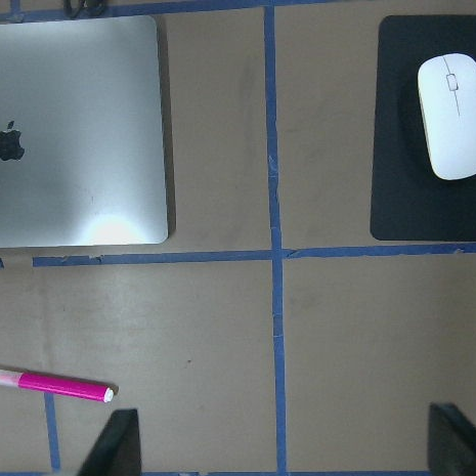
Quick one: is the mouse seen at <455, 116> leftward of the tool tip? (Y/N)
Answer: N.
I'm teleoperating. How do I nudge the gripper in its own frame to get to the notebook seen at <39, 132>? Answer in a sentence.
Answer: Move the gripper 214 mm to the left, 134 mm up and 320 mm forward.
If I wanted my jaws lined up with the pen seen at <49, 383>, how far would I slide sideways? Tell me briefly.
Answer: Something like 220 mm to the left.
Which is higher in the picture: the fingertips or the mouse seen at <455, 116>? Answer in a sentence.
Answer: In the picture, the mouse seen at <455, 116> appears higher than the fingertips.
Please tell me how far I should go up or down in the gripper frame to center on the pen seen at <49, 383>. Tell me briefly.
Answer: Move the gripper 124 mm down.
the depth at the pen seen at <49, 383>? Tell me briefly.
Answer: Around 501 mm.
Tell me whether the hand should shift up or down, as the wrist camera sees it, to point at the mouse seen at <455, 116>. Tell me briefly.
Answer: Up.
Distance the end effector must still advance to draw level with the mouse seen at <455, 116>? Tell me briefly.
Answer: About 283 mm.
